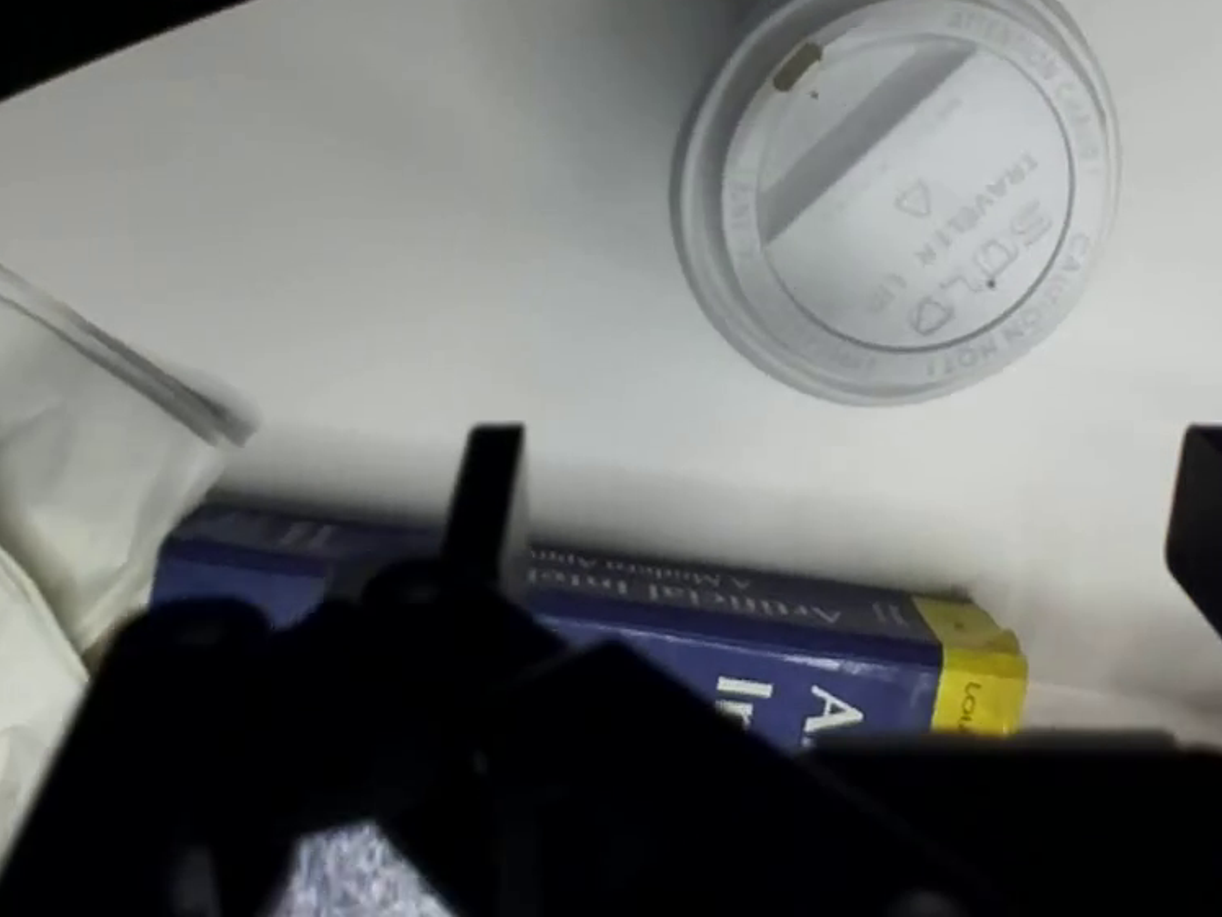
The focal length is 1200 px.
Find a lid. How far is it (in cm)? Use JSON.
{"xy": [897, 167], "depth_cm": 22.3}
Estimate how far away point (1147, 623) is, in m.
0.366
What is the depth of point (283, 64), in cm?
33.8
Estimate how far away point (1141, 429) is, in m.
0.358
